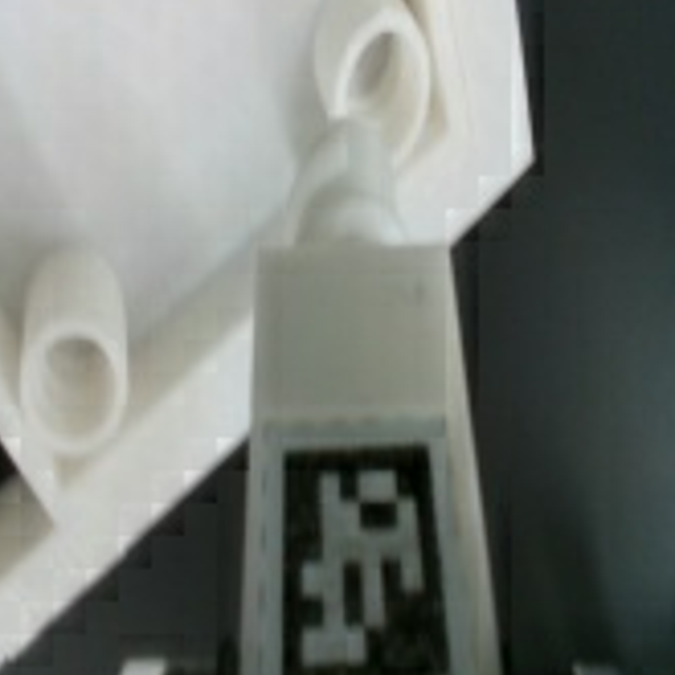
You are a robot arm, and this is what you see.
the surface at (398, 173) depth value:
223 millimeters.
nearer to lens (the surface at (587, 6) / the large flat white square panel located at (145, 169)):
The large flat white square panel located at (145, 169).
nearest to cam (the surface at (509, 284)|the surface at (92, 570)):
The surface at (92, 570).
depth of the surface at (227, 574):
303 millimeters.
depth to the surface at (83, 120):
209 millimeters.
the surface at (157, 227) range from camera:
227 millimeters.
